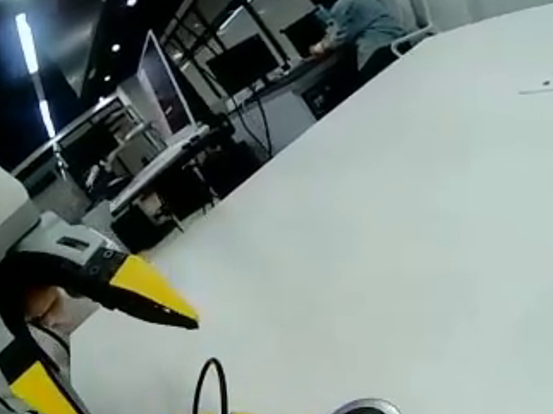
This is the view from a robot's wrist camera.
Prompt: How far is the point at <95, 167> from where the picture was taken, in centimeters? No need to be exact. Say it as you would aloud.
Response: three hundred thirteen centimetres

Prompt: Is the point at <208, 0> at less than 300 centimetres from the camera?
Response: no

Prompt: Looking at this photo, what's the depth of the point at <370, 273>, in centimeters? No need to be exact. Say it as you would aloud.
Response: twenty-five centimetres

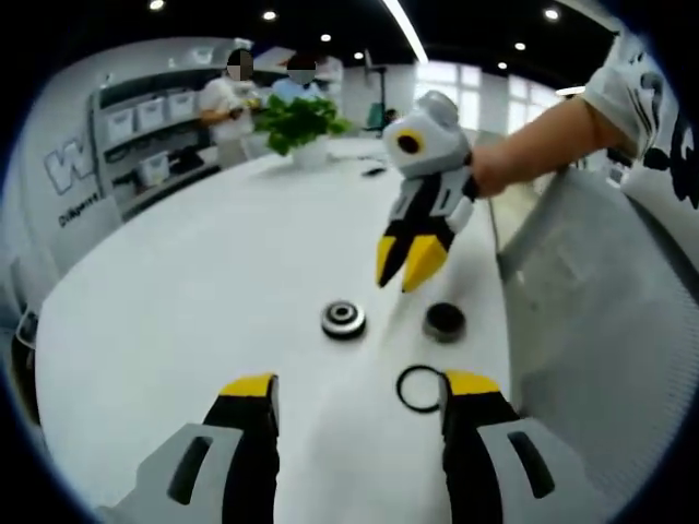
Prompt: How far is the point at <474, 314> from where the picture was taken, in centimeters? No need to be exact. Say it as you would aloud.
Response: twenty-three centimetres

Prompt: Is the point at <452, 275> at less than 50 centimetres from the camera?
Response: yes

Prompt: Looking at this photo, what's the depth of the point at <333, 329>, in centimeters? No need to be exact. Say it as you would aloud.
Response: twenty centimetres

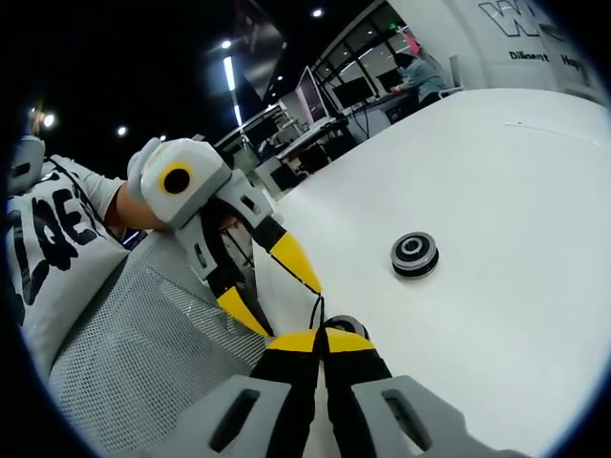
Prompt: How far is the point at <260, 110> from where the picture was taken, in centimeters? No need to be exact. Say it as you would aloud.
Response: four hundred thirty-four centimetres

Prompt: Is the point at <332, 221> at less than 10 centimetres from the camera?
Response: no

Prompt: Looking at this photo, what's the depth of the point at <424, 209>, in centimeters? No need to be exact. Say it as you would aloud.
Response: twenty-one centimetres

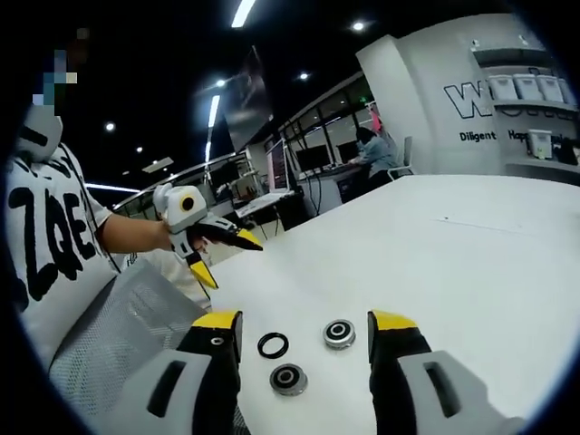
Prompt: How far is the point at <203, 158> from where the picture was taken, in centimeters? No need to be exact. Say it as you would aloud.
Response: four hundred forty-five centimetres

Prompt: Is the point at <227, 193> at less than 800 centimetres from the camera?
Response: yes

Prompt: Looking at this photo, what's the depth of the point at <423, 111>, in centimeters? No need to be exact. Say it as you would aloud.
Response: one hundred fifty-one centimetres

